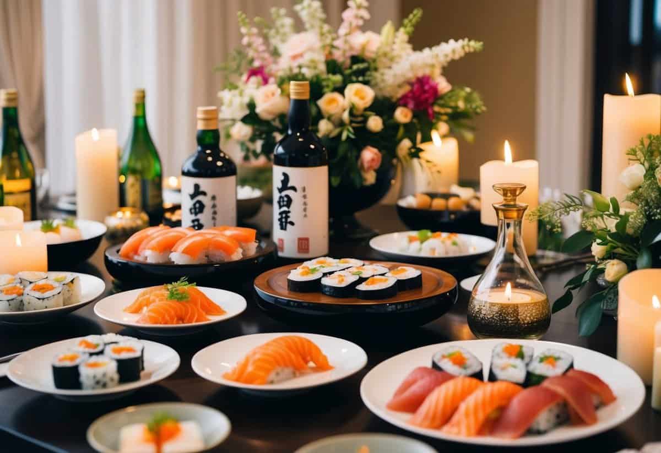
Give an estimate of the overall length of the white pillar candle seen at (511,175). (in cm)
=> 17.4 centimetres
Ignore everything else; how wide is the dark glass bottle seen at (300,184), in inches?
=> 3.1 inches
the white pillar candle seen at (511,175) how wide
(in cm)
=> 8.7 centimetres
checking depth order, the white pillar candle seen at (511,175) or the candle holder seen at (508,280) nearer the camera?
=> the candle holder
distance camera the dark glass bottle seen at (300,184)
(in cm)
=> 190.7 centimetres
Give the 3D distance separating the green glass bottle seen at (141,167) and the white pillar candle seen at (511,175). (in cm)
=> 75.6 centimetres
